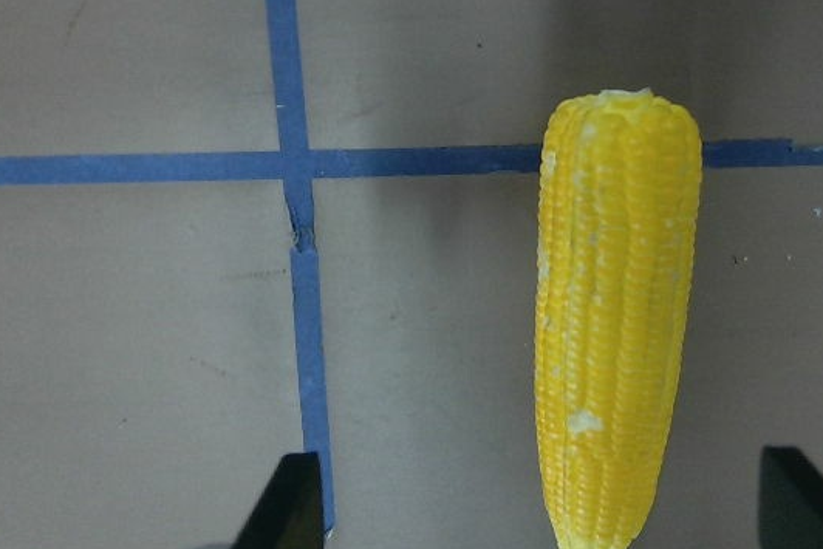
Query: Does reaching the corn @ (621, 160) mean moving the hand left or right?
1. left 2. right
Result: 2
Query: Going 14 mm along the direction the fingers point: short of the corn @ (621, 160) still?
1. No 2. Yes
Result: 2
